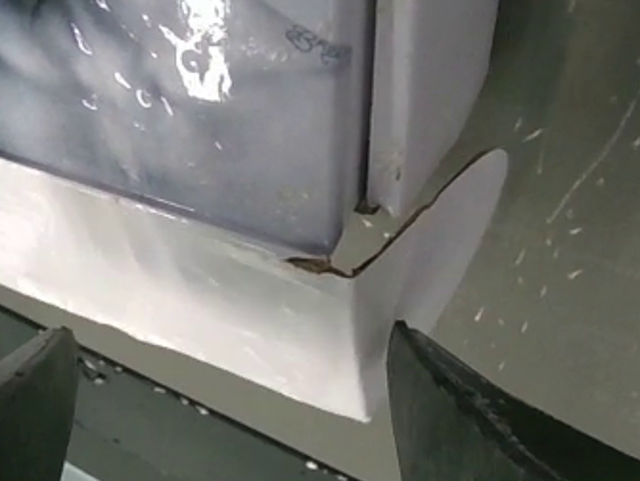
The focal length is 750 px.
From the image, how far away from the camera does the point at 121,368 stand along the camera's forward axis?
34.2cm

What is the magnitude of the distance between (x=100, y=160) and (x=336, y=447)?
0.655ft

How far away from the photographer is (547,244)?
0.643ft

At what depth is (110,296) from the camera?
0.16 m

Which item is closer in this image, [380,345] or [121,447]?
[380,345]

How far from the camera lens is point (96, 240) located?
147mm

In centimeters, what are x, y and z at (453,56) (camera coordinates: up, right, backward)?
(3.1, 2.2, -12.9)

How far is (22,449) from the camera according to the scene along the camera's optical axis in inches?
4.15

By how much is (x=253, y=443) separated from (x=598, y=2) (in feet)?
0.76

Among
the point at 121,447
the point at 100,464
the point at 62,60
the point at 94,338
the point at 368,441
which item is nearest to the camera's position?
the point at 62,60

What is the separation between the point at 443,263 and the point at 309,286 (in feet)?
0.16

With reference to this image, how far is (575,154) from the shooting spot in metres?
0.18

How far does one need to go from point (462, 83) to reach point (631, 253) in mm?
74

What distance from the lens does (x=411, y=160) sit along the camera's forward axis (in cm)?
12.0

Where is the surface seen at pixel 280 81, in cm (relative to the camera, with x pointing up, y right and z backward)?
(2.2, -0.6, -10.5)

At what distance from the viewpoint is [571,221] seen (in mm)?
189

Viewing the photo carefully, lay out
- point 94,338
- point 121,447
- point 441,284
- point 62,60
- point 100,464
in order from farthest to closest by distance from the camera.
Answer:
point 100,464 > point 121,447 > point 94,338 > point 441,284 > point 62,60

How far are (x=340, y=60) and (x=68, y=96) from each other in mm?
53

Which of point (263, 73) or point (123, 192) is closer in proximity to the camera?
point (263, 73)

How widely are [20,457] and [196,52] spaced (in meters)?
0.06

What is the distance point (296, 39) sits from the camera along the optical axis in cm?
10.1

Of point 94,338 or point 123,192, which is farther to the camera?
point 94,338

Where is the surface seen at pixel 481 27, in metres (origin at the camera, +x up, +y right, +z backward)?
(0.041, 0.031, -0.147)
